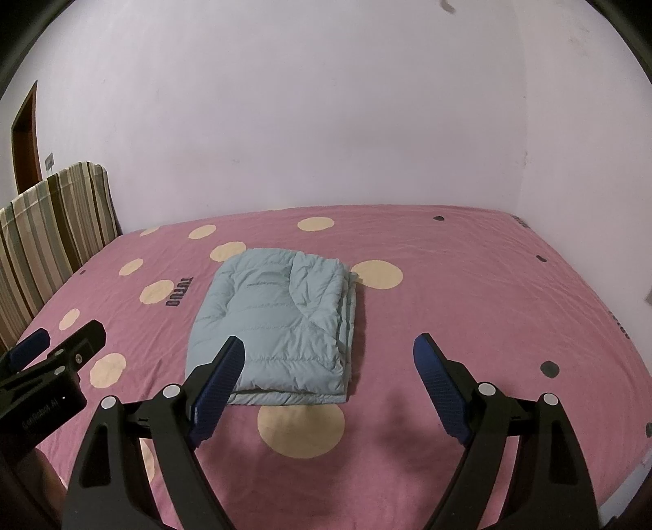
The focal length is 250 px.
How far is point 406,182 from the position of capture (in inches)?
34.04

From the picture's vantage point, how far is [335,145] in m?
0.811

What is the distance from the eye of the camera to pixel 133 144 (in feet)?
2.578

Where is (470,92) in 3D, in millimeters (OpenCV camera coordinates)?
(529, -675, 633)

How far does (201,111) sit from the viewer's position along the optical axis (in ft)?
2.409

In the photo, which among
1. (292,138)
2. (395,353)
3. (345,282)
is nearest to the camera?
(395,353)

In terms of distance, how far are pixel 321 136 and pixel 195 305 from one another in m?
0.694

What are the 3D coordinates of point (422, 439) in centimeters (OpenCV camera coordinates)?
(10.4, 18.4, 21.9)

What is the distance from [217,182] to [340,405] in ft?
3.101

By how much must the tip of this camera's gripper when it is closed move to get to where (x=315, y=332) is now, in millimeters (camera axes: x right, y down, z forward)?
(-18, 34, 169)

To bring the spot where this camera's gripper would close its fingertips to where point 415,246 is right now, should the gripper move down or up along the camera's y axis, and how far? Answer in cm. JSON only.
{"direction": "up", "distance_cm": 10.2}

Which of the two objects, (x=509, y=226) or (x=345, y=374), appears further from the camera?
(x=509, y=226)

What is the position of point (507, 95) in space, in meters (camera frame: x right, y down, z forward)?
(0.702, -0.702, 0.598)

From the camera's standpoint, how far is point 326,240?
0.625 meters

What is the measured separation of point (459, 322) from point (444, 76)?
0.855 meters

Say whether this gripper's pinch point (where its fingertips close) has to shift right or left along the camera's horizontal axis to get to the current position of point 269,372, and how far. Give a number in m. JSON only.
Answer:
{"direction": "left", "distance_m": 0.065}

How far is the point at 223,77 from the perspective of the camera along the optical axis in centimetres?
66.2

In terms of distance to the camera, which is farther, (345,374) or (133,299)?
(133,299)

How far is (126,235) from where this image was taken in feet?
2.922

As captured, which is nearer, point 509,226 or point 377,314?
point 377,314

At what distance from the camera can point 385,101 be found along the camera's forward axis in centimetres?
70.9

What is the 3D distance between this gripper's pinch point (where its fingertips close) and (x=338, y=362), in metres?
0.158

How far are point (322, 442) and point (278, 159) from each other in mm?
887

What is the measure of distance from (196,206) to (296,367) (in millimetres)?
971

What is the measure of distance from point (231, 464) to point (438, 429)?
23.8 centimetres

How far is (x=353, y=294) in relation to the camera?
0.391 metres

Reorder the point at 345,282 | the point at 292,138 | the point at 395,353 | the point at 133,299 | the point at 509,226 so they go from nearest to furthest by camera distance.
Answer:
the point at 395,353 → the point at 345,282 → the point at 133,299 → the point at 509,226 → the point at 292,138
